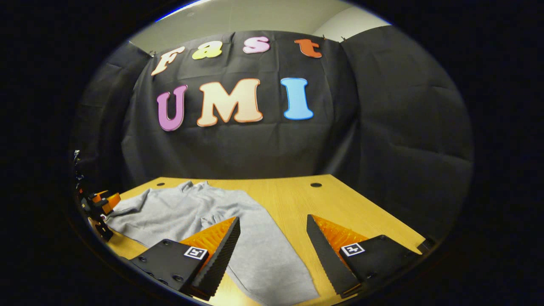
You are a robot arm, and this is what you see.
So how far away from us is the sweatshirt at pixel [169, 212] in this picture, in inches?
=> 11.5 inches.
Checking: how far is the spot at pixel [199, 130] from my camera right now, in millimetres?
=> 664 millimetres.
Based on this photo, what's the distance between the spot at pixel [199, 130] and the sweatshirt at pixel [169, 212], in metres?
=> 0.526 metres.
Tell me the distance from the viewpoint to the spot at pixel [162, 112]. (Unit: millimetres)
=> 624 millimetres.
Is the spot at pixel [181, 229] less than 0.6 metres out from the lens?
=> Yep.
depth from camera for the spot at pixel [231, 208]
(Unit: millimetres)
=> 364 millimetres.
